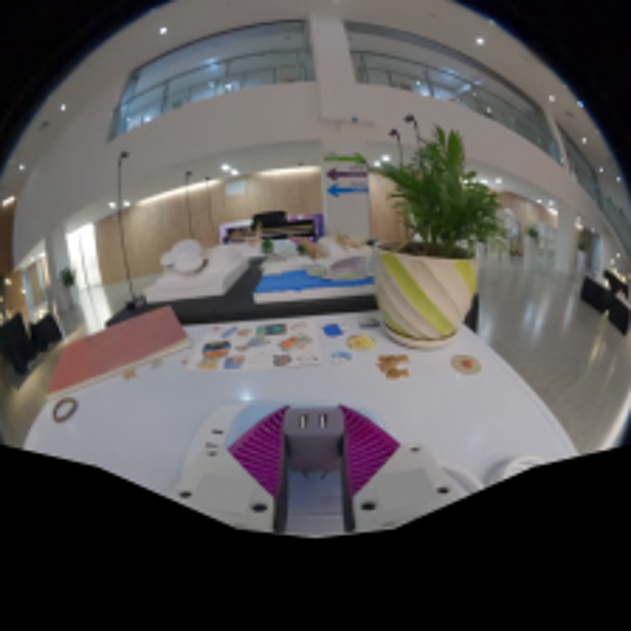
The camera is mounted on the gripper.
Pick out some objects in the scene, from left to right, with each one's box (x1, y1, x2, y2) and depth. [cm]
1. sticker sheet: [186, 318, 321, 372]; 41.9 cm
2. blue sticker: [324, 324, 344, 338]; 45.3 cm
3. directional sign: [327, 183, 369, 197]; 322.4 cm
4. yellow sticker: [346, 335, 377, 352]; 41.1 cm
5. potted green plant: [372, 127, 507, 349]; 30.4 cm
6. round beige sticker: [451, 355, 482, 375]; 31.8 cm
7. black chair: [465, 293, 479, 332]; 67.3 cm

